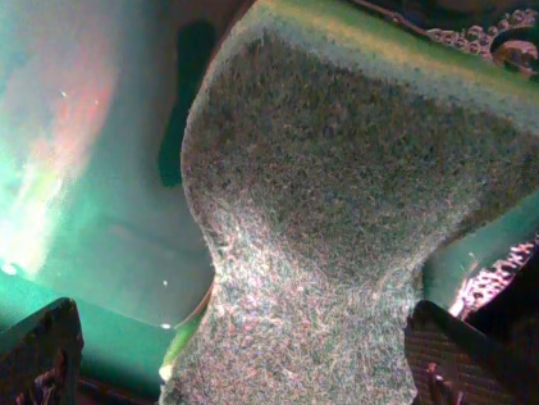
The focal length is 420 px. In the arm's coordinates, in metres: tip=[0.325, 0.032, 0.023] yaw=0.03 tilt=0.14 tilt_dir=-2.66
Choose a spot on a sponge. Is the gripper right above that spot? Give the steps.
Sponge: at (370, 141)
Where the gripper would land: (241, 311)
Gap right in the image ≈ 0.021 m
Gap up in the image ≈ 0.049 m
Image right, in the arm's axes = (cos(yaw), sin(yaw)) = (cos(0.03), sin(0.03)) = (1.000, 0.030)
Image up, in the arm's axes = (-sin(yaw), cos(yaw)) = (-0.030, 1.000)
Move = gap right × image right + gap up × image up = 0.021 × (1.000, 0.030) + 0.049 × (-0.030, 1.000) = (0.020, 0.050) m
Target = tip + move = (0.325, 0.032) + (0.020, 0.050) = (0.345, 0.082) m
Distance to move = √(0.020² + 0.050²) = 0.054 m
Lined up (within 0.02 m)? 0.054 ≥ 0.02, so no
